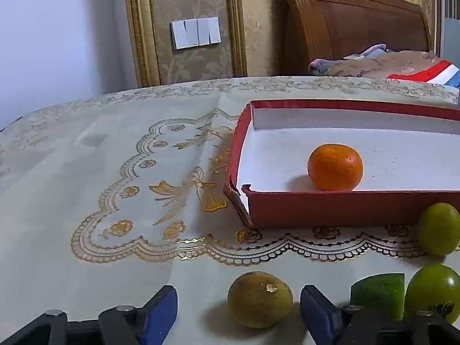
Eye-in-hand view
Relative to the orange mandarin located at (335, 167), how far left/right, up/down and forward/back is the shallow red box located at (393, 207), using the camera's directions? Give it in cm. Positive means right and up and forward.
Answer: (2.9, -3.0, -3.7)
The dull yellow-green citrus fruit located at (260, 299): which way does the shallow red box located at (393, 207) have to move to get there, right or left?
Answer: left
If the dull yellow-green citrus fruit located at (260, 299) were slid to the orange mandarin, which way would it move in the image, down or up?
Answer: up
quick depth q: does the orange mandarin need to go farther from the cam or closer to the cam to get to the dull yellow-green citrus fruit located at (260, 299)?
Answer: closer
Is the dull yellow-green citrus fruit located at (260, 299) narrow enough to grasp if the fingers open to 5.7 cm? Return a boolean.
Answer: True
